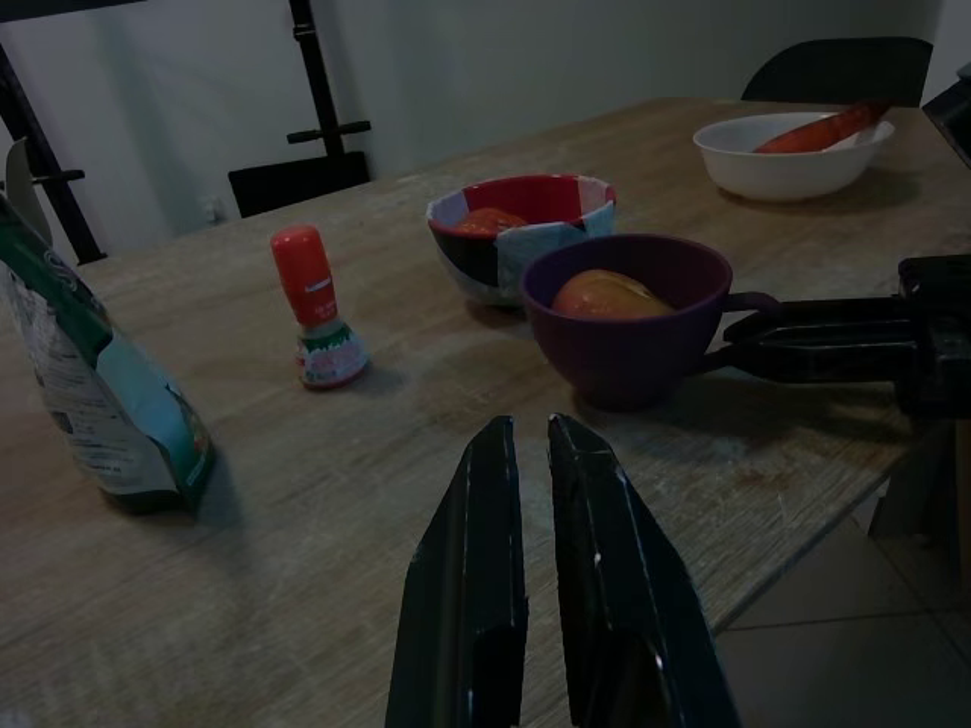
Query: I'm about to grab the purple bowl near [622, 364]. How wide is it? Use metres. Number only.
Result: 0.10
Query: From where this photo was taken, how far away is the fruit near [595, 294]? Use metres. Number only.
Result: 0.30
